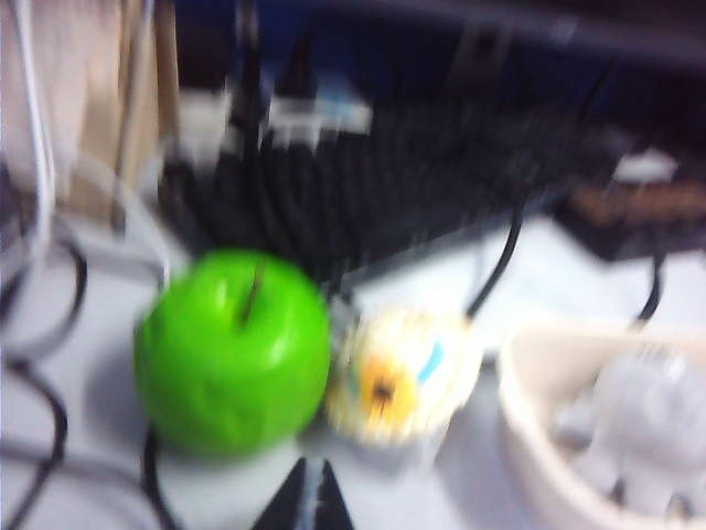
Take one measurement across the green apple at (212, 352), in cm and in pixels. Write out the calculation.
Actual span ~ 7.5 cm
Edges: (135, 352), (329, 352)
Span in the image = 329 - 135 = 194 px
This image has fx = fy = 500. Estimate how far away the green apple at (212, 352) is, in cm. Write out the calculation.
Distance from the camera = focal length * actual span / span in the image = 500 * 7.5 / 194 = 19.3 cm
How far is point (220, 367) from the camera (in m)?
0.181
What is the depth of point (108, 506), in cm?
19.8
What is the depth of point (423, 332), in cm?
21.8
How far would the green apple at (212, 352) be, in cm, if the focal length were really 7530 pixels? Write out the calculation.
Distance from the camera = focal length * actual span / span in the image = 7530 * 7.5 / 194 = 291.1 cm
